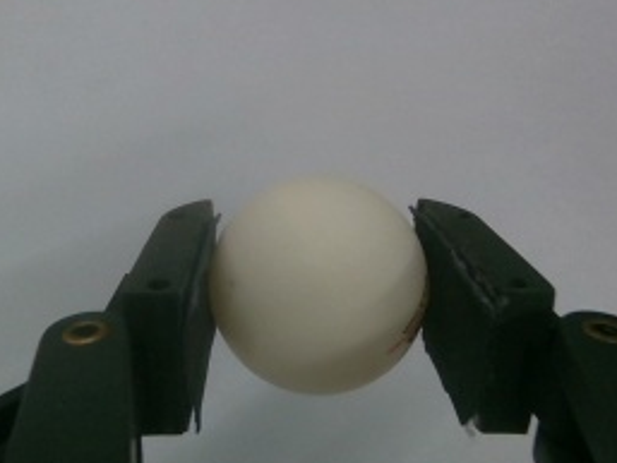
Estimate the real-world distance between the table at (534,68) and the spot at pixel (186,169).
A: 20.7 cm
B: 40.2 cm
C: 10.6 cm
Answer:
A: 20.7 cm
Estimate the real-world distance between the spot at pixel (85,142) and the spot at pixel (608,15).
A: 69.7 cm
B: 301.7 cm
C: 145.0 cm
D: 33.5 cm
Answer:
D: 33.5 cm
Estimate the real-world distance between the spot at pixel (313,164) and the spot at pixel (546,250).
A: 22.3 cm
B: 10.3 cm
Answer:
B: 10.3 cm
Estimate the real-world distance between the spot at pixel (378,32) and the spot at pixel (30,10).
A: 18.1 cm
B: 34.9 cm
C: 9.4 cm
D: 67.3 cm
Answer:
A: 18.1 cm
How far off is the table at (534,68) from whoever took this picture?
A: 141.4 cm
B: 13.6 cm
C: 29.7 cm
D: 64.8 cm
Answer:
C: 29.7 cm
